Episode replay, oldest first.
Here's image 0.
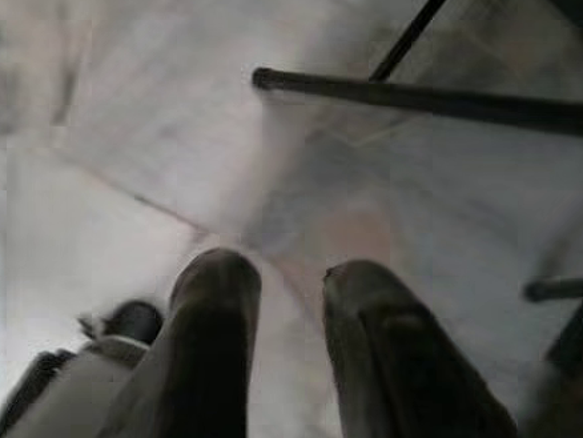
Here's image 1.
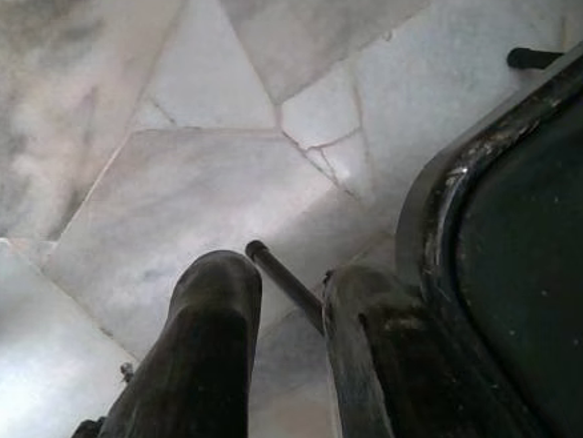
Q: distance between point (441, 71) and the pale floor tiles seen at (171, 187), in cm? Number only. 36.1
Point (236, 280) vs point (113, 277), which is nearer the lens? point (236, 280)
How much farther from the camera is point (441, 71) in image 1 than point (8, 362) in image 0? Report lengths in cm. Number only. 10.1
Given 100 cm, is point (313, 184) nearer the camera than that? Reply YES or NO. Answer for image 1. YES
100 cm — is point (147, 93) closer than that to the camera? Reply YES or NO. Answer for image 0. YES
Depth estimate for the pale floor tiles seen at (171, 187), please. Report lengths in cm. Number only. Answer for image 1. 63.7
